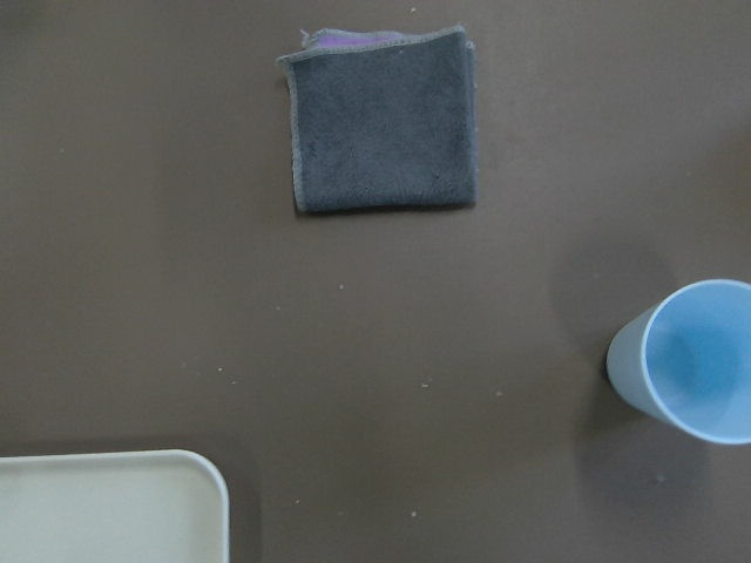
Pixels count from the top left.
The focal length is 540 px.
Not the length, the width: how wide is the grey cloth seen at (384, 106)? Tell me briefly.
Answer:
About 4.9 inches, judging by the image.
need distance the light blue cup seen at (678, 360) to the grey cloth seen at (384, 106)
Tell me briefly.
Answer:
roughly 9.8 inches
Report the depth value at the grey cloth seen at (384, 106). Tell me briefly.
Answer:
Depth: 14.7 inches.
